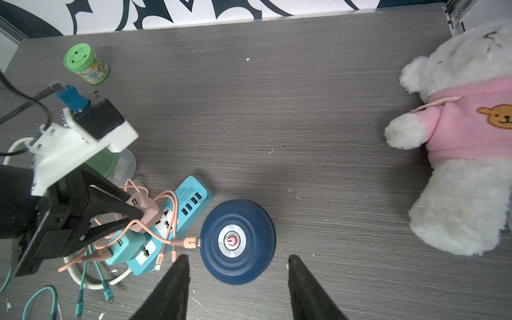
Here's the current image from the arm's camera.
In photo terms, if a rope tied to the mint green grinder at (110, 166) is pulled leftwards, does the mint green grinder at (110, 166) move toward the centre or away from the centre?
away from the centre
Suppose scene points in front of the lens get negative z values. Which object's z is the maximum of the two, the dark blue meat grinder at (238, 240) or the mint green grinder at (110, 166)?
the dark blue meat grinder
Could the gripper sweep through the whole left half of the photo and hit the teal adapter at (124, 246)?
yes
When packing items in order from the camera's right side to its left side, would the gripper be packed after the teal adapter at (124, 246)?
no
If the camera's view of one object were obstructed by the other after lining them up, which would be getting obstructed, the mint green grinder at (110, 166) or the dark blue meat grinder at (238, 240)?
the mint green grinder
